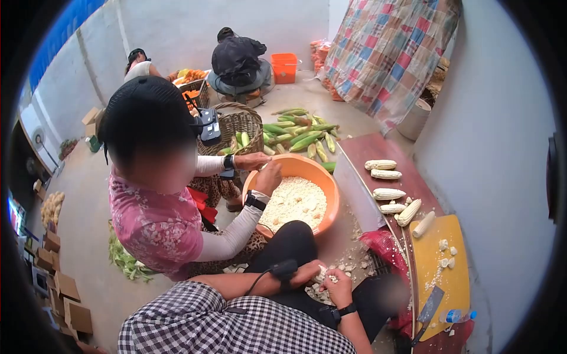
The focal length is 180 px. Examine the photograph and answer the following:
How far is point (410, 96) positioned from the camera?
0.799 metres

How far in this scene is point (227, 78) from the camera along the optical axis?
149.6 cm

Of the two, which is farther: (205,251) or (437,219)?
(437,219)

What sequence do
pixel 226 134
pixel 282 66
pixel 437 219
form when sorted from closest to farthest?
pixel 437 219 < pixel 226 134 < pixel 282 66

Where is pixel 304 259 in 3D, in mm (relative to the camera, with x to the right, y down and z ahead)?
(61, 243, 500)

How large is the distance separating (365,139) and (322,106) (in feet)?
3.066

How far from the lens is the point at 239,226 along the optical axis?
486 mm

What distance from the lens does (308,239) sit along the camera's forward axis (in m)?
0.541

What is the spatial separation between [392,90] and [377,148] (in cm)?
40.1

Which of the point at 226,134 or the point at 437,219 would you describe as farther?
the point at 226,134

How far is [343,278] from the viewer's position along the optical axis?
1.379ft

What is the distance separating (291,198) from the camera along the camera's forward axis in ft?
3.466

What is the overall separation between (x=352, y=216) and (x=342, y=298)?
0.703 meters

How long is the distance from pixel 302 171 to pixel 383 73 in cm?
86.8

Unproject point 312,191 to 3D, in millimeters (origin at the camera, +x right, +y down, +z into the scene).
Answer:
(171, 78, 1075)

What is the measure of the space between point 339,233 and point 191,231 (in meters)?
0.816

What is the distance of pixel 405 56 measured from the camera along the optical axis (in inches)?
28.00

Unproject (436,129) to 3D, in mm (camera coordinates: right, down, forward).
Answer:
(925, -295, 768)

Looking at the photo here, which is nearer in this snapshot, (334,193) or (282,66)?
(334,193)

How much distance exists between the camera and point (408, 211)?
2.227 feet

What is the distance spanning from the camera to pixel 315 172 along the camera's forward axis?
1.052 meters

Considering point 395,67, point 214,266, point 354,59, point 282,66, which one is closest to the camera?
point 214,266

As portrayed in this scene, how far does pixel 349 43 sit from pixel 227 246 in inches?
58.21
